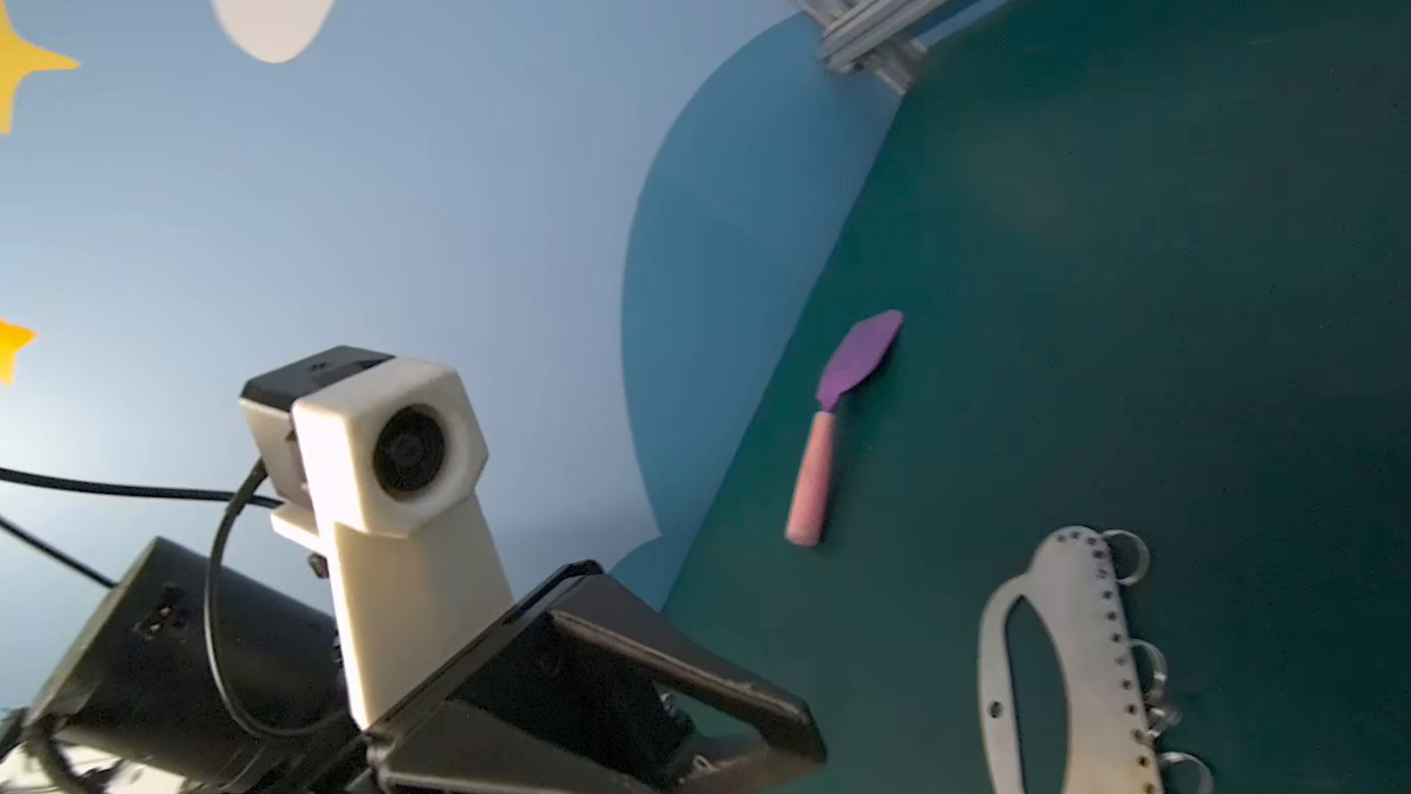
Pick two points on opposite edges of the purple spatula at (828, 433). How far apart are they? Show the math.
Physical span ≈ 19.8 cm
Endpoints: (788, 540), (874, 316)
Apparent span = sqrt((874 - 788)^2 + (540 - 316)^2) = 240 px
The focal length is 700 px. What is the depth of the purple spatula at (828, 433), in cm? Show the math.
Distance from the camera = focal length * physical span / apparent span = 700 * 19.8 / 240 = 57.8 cm
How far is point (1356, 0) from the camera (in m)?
0.340
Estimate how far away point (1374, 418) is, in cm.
26.6
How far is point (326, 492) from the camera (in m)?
0.148
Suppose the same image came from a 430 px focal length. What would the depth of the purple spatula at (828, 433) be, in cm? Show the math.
Distance from the camera = focal length * physical span / apparent span = 430 * 19.8 / 240 = 35.5 cm
